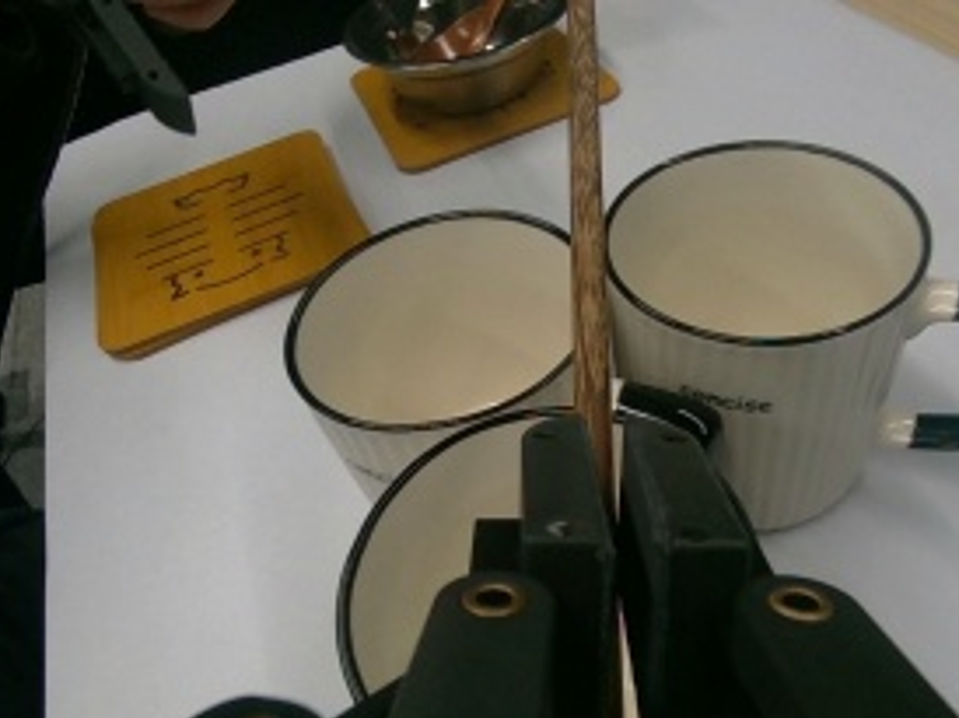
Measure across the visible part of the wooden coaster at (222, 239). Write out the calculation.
Actual size ≈ 14.3 cm
Edge pixels: (96, 292), (346, 183)
Size in pixels = √((346 - 96)² + (292 - 183)²) = 273 px
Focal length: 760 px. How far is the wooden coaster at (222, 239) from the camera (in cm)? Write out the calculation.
Depth = focal length × actual size / size in pixels = 760 × 14.3 / 273 = 39.8 cm
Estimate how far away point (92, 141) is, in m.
0.524
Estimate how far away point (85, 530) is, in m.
0.308
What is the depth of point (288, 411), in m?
0.330
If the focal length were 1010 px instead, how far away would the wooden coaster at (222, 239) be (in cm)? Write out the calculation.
Depth = focal length × actual size / size in pixels = 1010 × 14.3 / 273 = 52.9 cm
